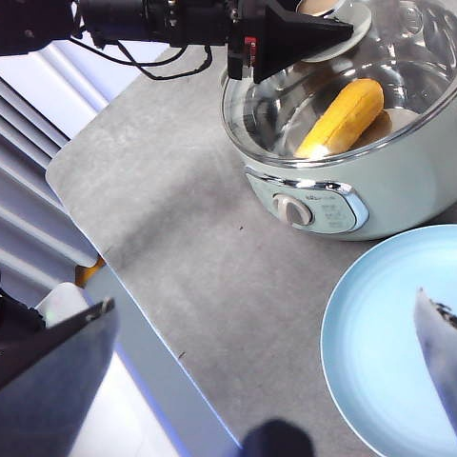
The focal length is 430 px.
Gripper needs to go left or right to reach the steamer?
A. left
B. right
B
Compare the plate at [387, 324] and the yellow corn: which is nearer the fingertips?
A. the yellow corn
B. the plate
B
Estimate how much forward motion is left before the fingertips come level with the steamer.
A. 79.5 centimetres
B. 41.5 centimetres
C. 152.2 centimetres
D. 21.7 centimetres
D
